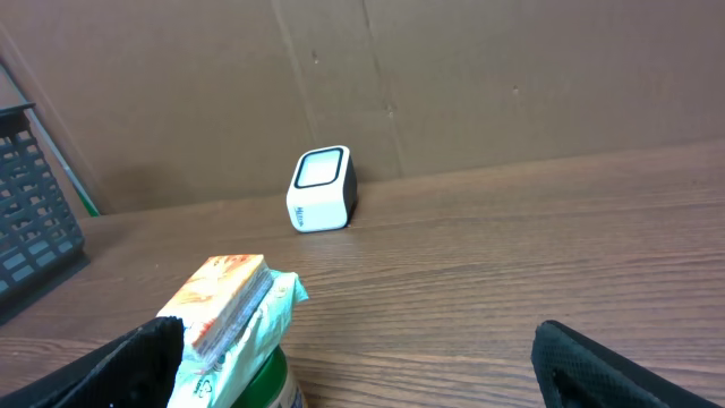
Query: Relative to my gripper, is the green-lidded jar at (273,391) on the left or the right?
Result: Left
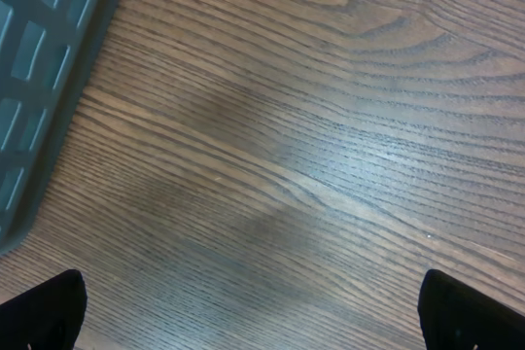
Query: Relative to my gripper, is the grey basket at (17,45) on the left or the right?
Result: Left
